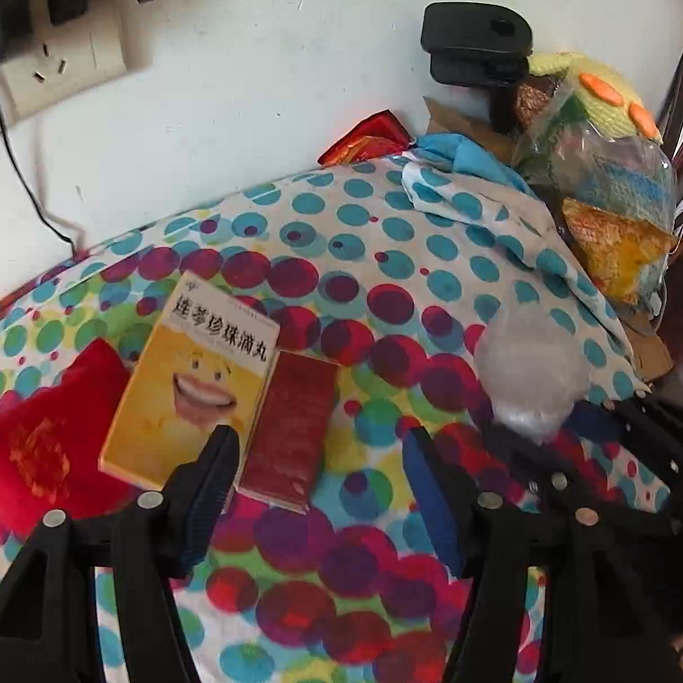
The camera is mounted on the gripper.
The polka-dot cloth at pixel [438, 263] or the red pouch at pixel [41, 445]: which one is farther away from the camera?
The polka-dot cloth.
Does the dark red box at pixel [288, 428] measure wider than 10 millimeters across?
Yes.
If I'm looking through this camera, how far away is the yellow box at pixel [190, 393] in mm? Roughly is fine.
122 millimeters.
